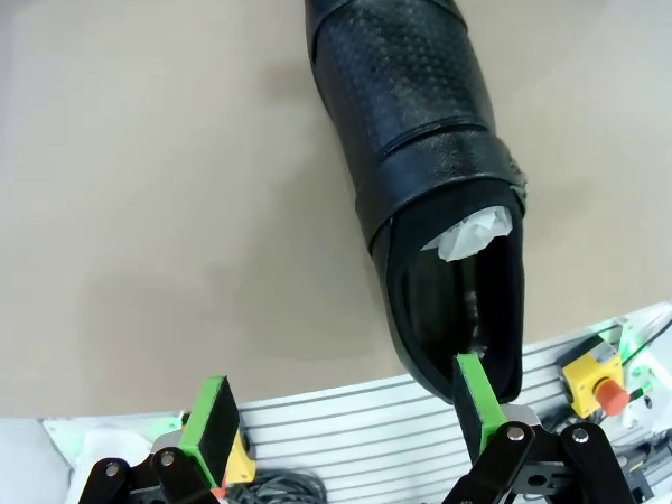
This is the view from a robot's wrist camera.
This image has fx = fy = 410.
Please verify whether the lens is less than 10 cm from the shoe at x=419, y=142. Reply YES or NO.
NO
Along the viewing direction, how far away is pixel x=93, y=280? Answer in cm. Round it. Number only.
24
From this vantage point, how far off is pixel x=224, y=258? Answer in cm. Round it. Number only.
25
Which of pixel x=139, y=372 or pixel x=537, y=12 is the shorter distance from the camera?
pixel x=537, y=12
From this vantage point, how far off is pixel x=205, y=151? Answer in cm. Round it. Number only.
22
